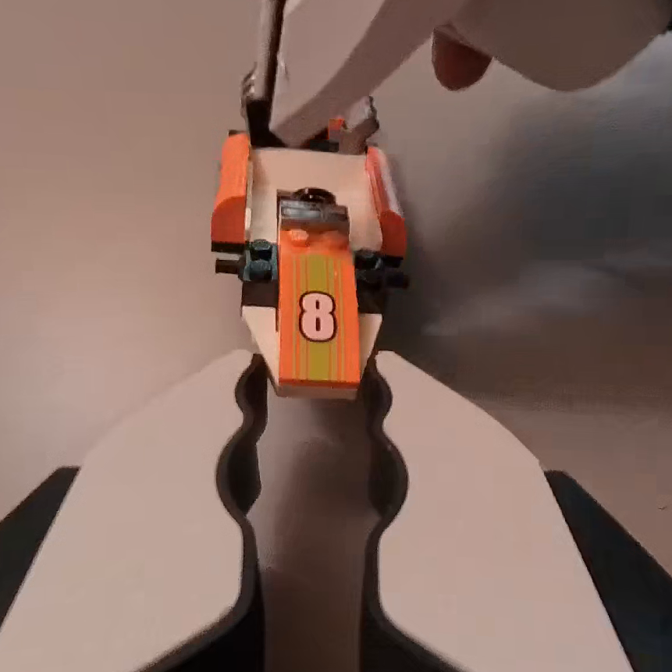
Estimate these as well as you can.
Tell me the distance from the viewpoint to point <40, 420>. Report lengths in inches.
about 6.6 in
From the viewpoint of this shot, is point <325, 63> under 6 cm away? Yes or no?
no
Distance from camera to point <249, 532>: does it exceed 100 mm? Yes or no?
no
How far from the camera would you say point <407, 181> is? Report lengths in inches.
about 8.0 in
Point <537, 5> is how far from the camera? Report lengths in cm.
about 11.5 cm
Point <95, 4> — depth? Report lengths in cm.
about 24.0 cm
